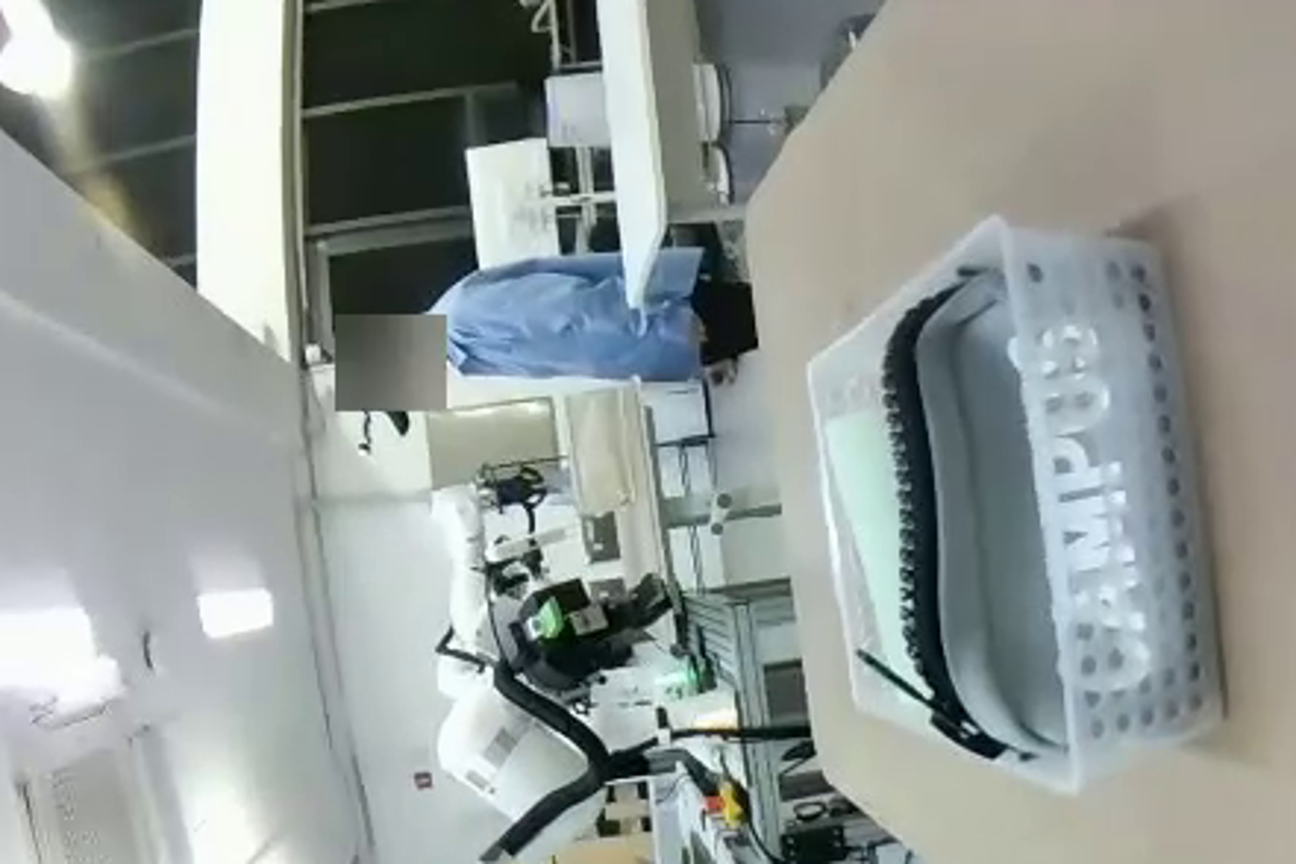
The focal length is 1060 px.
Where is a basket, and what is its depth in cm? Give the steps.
Location: (1121, 536)
Endpoints: (979, 226), (1051, 783)
Size in pixels = √((1051 − 979)² + (783 − 226)²) = 562 px
Real size ≈ 21.0 cm
Depth = focal length × real size ÷ size in pixels = 1060 × 21.0 ÷ 562 = 39.6 cm
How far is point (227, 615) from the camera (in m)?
4.041
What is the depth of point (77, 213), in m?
2.779
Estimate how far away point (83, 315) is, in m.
2.851
